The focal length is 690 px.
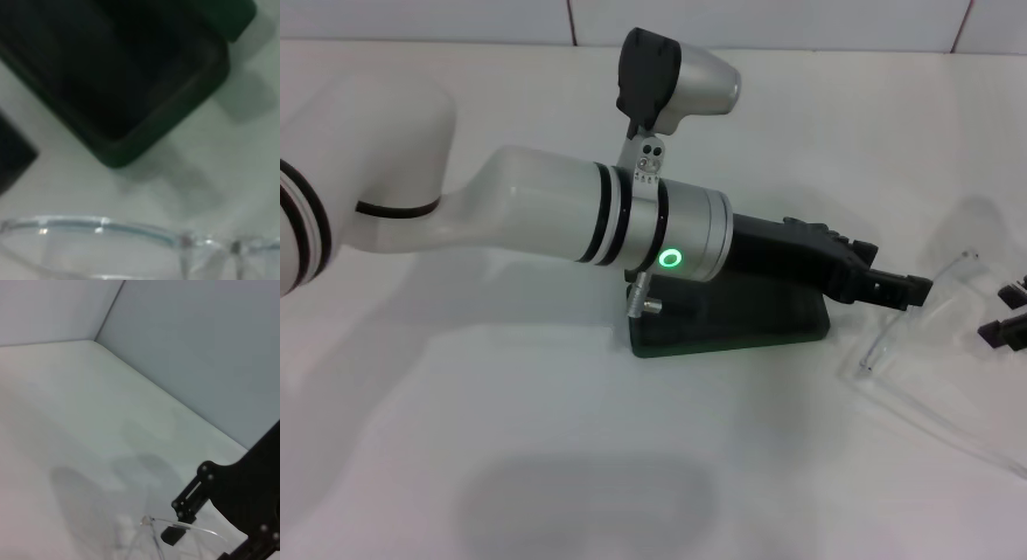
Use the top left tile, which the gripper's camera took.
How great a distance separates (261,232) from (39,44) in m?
0.112

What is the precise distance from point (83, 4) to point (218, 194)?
94 mm

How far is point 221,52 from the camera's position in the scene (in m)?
0.259

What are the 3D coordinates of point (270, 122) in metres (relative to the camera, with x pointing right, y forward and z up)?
(0.050, 0.265, 0.007)

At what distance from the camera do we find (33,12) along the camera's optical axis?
28.3 cm

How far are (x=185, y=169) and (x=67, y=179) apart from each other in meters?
0.046

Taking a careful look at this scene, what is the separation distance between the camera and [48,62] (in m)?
0.272

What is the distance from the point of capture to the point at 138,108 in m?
0.257

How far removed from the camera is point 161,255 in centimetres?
25.3

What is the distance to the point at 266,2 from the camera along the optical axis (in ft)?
0.940

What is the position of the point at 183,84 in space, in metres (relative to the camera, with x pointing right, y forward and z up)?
(0.016, 0.258, 0.021)

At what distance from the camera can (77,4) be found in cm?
28.0

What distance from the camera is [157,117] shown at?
0.258 m

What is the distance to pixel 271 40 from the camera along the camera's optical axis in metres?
0.279

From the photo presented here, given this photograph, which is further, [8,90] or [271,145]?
[8,90]

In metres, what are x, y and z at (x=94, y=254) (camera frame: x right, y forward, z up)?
(-0.016, 0.259, -0.041)

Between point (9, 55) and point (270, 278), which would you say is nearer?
point (270, 278)

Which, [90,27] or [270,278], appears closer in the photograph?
[270,278]

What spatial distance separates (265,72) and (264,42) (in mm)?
14

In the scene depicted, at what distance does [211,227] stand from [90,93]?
6.7 centimetres

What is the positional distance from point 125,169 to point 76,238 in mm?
31
